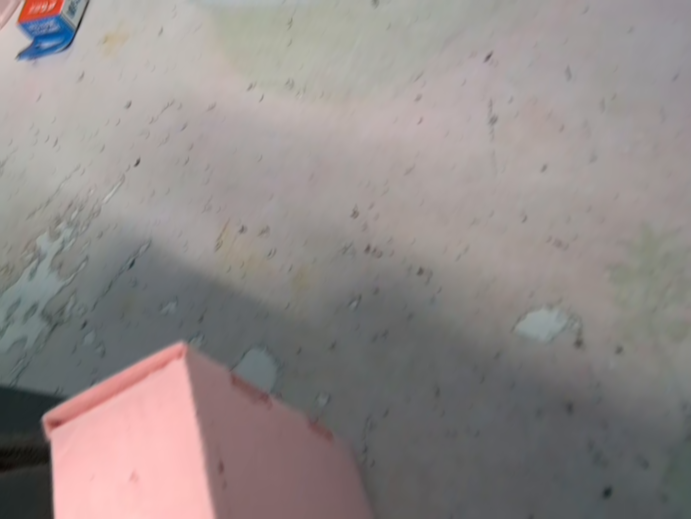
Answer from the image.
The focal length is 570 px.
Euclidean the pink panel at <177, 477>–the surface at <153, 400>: 17 millimeters.
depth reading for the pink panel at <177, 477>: 103 millimeters.
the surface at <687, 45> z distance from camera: 219 millimeters.
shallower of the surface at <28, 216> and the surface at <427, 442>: The surface at <427, 442>.
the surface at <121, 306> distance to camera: 259 millimeters.
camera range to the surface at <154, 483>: 104 millimeters.
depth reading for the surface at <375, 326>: 215 millimeters.
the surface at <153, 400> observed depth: 113 millimeters.
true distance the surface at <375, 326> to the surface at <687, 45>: 129 millimeters.
